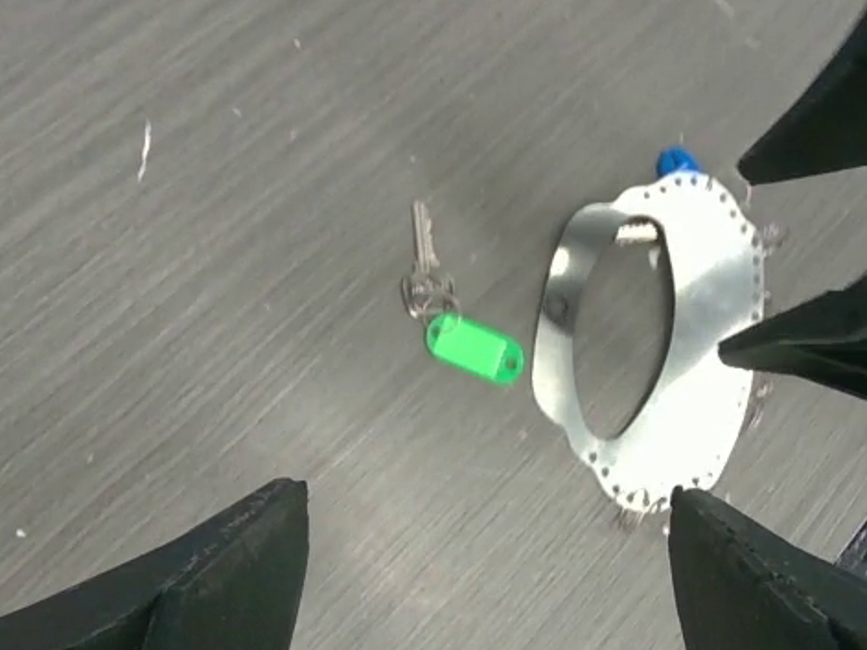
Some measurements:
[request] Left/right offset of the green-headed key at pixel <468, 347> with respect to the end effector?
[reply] 11 mm left
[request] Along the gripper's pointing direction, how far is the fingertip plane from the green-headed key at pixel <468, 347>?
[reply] 170 mm
